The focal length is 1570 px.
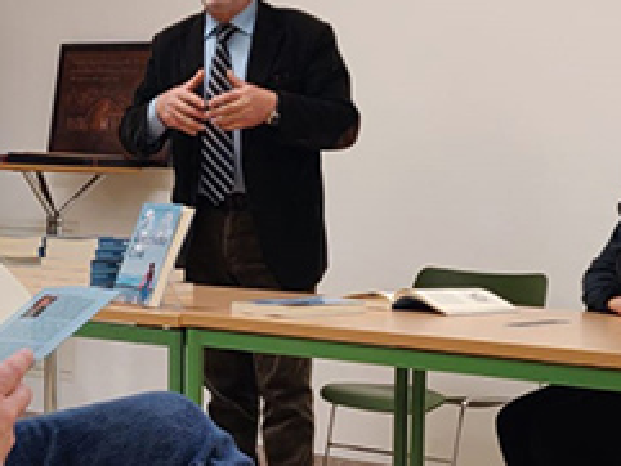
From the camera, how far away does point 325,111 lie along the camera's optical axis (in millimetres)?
4144

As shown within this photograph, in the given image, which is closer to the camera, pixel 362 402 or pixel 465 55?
pixel 362 402

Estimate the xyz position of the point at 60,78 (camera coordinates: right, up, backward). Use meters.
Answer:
(-1.02, 0.63, -6.35)

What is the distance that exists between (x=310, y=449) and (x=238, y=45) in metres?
1.13

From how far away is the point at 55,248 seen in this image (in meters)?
3.66

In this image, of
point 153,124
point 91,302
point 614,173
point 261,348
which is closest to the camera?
point 91,302

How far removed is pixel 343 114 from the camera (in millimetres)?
4206

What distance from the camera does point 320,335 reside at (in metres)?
3.07

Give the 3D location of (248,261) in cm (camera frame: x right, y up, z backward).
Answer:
(-17, -8, -423)

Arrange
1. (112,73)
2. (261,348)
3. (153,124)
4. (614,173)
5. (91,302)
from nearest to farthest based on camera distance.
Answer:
(91,302) < (261,348) < (153,124) < (614,173) < (112,73)

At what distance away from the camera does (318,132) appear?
4.11m

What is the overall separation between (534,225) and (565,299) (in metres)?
0.26

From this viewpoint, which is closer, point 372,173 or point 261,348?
point 261,348

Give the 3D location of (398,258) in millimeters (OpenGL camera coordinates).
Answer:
(297, -87, -5519)

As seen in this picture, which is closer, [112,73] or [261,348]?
[261,348]

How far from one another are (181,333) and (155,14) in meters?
3.05

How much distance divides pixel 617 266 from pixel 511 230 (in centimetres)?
157

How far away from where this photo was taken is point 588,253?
5049 millimetres

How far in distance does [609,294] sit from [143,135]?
51.8 inches

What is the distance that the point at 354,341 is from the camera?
301 cm

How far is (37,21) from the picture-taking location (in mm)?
6538

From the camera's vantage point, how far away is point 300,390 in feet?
13.5

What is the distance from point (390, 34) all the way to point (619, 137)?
0.92 m
